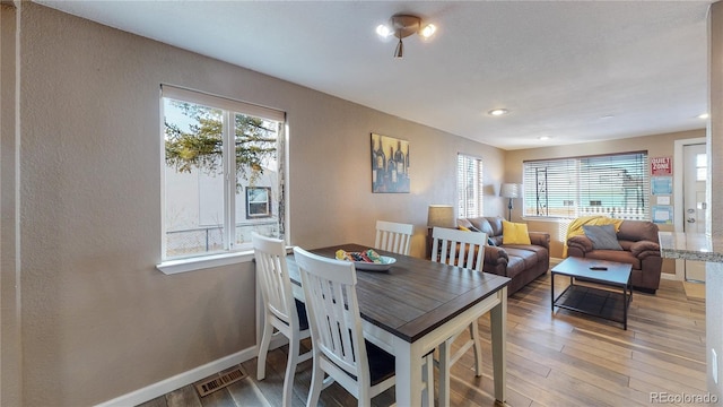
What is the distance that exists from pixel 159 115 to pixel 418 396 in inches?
84.5

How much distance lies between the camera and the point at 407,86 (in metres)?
2.45

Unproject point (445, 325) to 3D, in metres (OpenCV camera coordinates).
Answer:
(0.38, 0.55, 1.25)

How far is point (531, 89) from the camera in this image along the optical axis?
2512mm

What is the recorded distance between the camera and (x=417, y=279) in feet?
5.48

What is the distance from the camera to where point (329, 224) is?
2.67 meters

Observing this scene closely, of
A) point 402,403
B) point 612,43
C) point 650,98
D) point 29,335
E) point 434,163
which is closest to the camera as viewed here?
point 402,403

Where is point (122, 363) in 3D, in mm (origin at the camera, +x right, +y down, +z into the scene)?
(-1433, 959, 1660)

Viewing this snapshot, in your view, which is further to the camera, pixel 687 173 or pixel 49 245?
pixel 687 173

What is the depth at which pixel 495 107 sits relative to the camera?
3031mm

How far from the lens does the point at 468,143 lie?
183 inches

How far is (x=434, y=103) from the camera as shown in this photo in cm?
290

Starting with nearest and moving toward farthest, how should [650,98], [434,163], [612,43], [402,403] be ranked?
[402,403], [612,43], [650,98], [434,163]

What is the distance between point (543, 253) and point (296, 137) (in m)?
3.89

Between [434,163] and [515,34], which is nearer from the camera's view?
[515,34]

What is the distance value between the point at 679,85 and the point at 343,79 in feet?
9.45

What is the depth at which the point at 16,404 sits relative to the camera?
1.32 metres

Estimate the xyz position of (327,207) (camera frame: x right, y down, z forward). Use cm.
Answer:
(-33, 4, 264)

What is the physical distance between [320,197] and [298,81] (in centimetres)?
102

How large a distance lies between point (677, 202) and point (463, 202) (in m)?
2.94

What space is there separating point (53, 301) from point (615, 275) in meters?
4.47

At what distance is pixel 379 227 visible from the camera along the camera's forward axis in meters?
2.70
